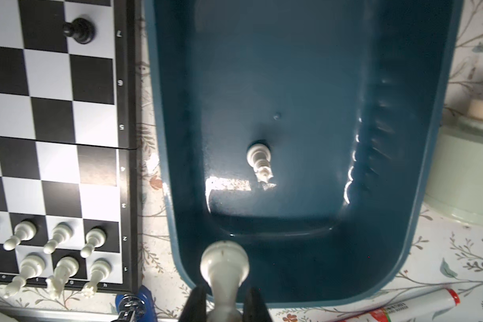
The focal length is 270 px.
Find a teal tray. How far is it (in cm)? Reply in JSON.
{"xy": [292, 42], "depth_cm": 20.0}
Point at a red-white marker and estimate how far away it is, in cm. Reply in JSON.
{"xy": [387, 319], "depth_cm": 27.0}
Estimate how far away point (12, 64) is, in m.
0.193
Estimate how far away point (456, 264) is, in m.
0.265
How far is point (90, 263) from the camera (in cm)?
24.7
